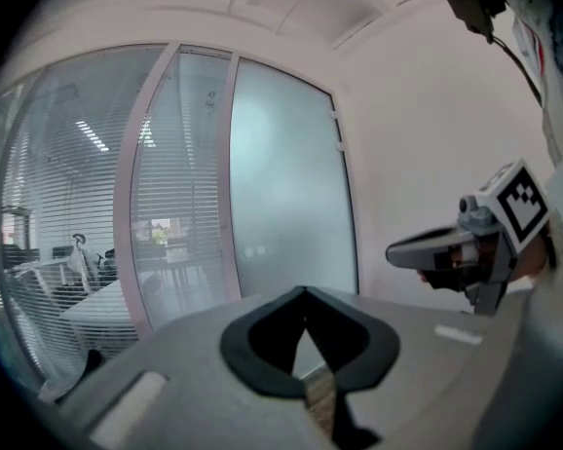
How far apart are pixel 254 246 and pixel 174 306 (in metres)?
0.429

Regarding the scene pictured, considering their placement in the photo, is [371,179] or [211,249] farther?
[371,179]

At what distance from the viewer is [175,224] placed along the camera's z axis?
20.80 inches

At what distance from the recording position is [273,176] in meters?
0.749

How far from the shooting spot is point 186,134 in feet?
1.754

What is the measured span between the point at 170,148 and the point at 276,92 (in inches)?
30.09

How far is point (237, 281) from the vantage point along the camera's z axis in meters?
0.623

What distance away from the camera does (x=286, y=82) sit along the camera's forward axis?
811 millimetres

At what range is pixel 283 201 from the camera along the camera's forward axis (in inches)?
30.40

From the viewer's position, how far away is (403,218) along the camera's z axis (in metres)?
0.868

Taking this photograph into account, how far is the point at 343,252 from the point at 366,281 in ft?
1.285

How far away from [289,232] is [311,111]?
916 millimetres

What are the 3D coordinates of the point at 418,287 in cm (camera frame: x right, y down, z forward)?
(99.1, 49.5, 77.8)

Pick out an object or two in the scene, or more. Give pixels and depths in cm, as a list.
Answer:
- door [287, 182]: 78.8 cm

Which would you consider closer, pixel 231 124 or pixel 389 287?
pixel 231 124

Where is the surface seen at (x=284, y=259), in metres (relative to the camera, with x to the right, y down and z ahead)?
(0.016, 0.180, 0.756)

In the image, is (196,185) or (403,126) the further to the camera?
(403,126)

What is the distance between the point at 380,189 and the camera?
101.1 centimetres
